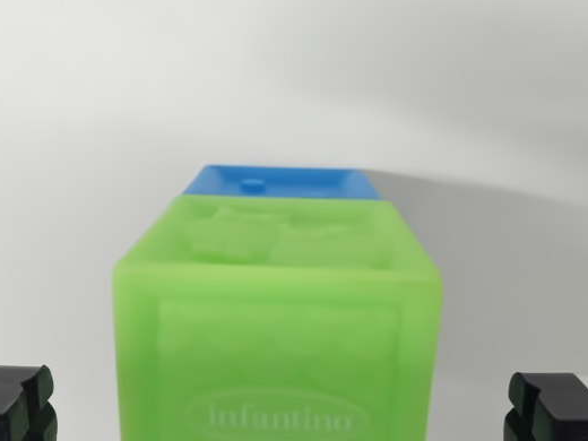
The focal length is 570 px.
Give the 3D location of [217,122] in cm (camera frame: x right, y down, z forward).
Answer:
(-2.5, -3.2, 18.6)

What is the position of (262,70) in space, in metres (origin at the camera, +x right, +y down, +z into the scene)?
(-0.010, -0.047, 0.182)

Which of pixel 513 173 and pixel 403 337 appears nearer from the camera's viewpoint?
pixel 403 337

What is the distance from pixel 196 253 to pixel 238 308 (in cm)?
1.5

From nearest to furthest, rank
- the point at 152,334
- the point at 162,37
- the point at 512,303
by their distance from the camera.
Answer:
the point at 152,334
the point at 162,37
the point at 512,303

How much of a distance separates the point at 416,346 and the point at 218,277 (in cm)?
3.4

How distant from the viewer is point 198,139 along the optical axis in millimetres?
188

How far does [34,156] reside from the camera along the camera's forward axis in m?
0.190

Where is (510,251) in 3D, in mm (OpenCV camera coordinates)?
(74, 11, 197)

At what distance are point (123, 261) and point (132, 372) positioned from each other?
0.018 m

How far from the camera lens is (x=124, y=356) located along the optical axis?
93mm

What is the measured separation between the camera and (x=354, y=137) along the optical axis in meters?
0.187

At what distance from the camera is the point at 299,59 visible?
181 mm

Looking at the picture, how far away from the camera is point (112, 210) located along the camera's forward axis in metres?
0.194

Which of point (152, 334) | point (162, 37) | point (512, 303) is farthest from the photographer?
point (512, 303)

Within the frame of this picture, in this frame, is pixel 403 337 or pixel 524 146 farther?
pixel 524 146

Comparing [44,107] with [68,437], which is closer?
[44,107]

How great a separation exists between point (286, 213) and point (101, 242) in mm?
94

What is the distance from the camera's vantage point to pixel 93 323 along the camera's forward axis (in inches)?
8.09

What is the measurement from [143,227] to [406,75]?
100 millimetres

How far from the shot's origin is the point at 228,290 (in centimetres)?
9.1

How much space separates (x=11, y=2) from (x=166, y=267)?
13.1 centimetres

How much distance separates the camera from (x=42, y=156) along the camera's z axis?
19.0 centimetres
